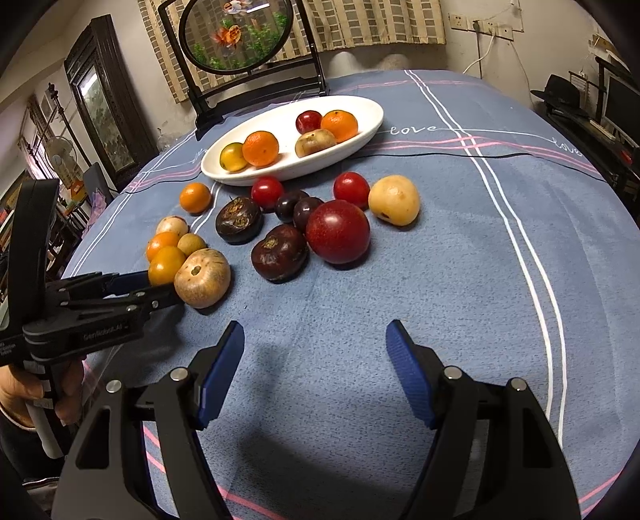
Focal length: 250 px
Any idea how far the spot at pixel (x=303, y=148) is from the spot at pixel (x=303, y=316)? [inches] Digits only.

6.8

Any idea how far the spot at pixel (x=280, y=134) is from the spot at pixel (x=357, y=184)? [inches] Digits only.

9.2

Any idea how far the spot at pixel (x=476, y=147) is from the spot at pixel (x=489, y=377)? [inches] Digits only.

9.4

How far away does the spot at pixel (x=384, y=81) sit from the point where this was shot? [inches] Digits only.

17.8

Please tell me the depth of the spot at pixel (x=476, y=147) as seen from the camera. [inches] Digits only.

8.3

What distance separates the spot at pixel (x=303, y=316) from the camera? [inches] Digits only.

5.8

please estimate depth for the spot at pixel (x=489, y=377)
[inches] Digits only.

3.6

Measured from the camera, is the spot at pixel (x=280, y=134) farther than the spot at pixel (x=303, y=148)?

Yes.

